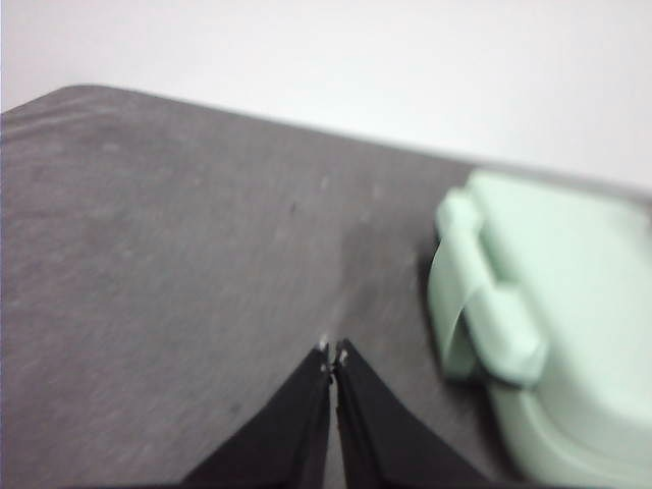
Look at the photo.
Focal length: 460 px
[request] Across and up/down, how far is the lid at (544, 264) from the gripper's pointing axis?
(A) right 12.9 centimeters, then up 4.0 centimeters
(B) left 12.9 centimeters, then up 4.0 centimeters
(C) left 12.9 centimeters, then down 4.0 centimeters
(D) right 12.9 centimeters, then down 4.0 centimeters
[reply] (D) right 12.9 centimeters, then down 4.0 centimeters
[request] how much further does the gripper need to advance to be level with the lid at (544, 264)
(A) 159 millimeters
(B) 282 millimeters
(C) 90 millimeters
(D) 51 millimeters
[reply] (A) 159 millimeters
